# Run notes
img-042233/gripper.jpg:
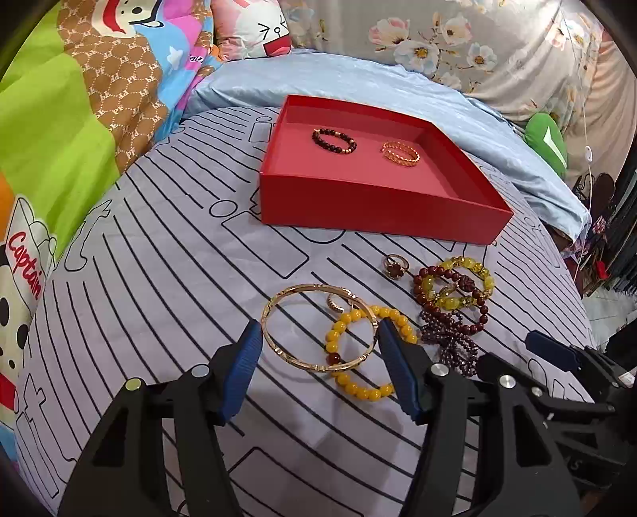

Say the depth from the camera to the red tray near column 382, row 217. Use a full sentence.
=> The red tray near column 382, row 217 lies at roughly 19.0 centimeters from the camera.
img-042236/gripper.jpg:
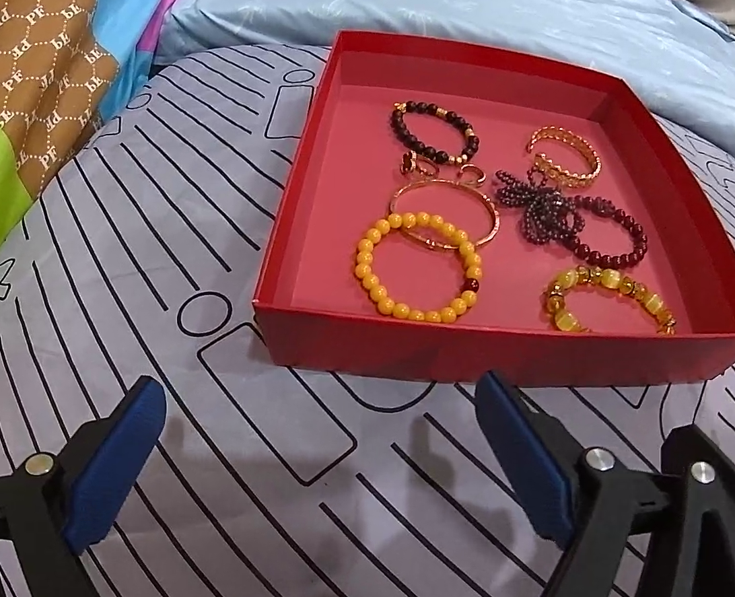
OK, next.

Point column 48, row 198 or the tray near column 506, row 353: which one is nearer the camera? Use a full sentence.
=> Between point column 48, row 198 and the tray near column 506, row 353, the one more in the foreground is the tray near column 506, row 353.
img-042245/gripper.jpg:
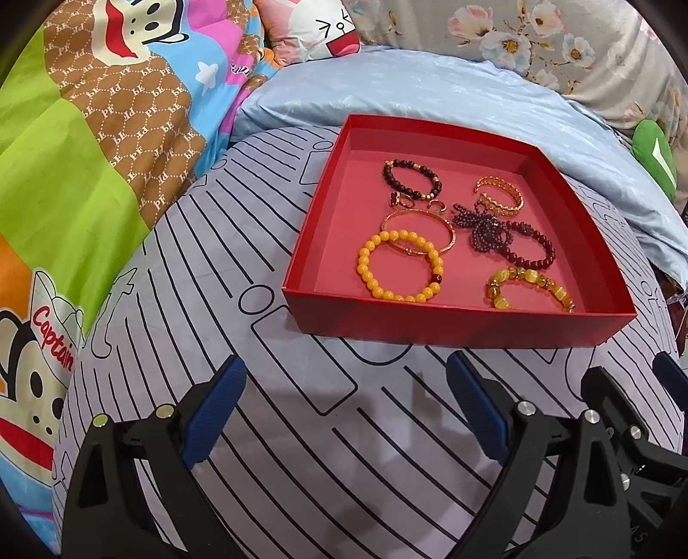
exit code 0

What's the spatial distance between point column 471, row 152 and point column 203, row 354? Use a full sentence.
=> The straight-line distance between point column 471, row 152 and point column 203, row 354 is 33.7 centimeters.
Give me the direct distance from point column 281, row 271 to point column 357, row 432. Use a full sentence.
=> Point column 357, row 432 lies at a distance from point column 281, row 271 of about 12.2 centimeters.
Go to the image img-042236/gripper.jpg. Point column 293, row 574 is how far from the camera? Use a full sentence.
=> The camera depth at point column 293, row 574 is 12.8 centimeters.
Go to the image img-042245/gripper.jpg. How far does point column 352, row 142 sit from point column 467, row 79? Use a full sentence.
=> Between point column 467, row 79 and point column 352, row 142, the distance is 56.0 centimeters.
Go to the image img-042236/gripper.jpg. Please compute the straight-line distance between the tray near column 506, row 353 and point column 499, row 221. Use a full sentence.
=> Measured in 3D, the distance from the tray near column 506, row 353 to point column 499, row 221 is 10.1 centimeters.
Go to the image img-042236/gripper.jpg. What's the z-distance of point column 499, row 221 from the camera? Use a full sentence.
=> The z-distance from the camera to point column 499, row 221 is 22.0 centimeters.
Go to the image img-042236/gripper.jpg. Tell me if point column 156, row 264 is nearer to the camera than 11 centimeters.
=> Nope.
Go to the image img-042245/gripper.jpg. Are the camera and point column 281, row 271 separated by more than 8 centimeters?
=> Yep.
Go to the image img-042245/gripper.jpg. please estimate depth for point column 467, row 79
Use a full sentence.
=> The camera sees point column 467, row 79 at a depth of 51.3 centimeters.
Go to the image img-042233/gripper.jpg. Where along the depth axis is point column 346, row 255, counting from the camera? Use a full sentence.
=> From the lens, point column 346, row 255 is about 18.9 centimeters away.
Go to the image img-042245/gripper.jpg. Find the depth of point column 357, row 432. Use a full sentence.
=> The distance between the lens and point column 357, row 432 is 12.8 centimeters.
